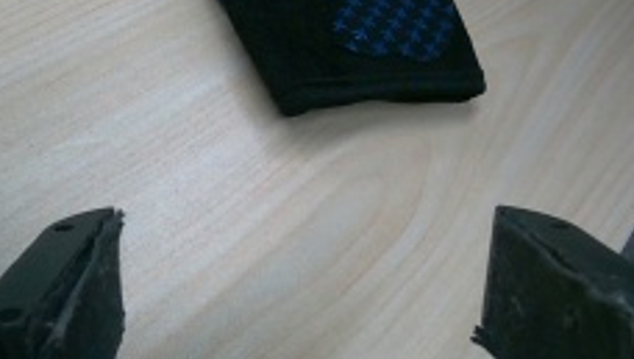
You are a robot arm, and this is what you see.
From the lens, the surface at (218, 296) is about 12.9 centimetres away.
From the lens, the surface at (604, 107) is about 22.0 centimetres away.
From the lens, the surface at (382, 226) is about 15.6 centimetres away.
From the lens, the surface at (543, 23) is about 23.4 centimetres away.
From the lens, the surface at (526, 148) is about 19.3 centimetres away.
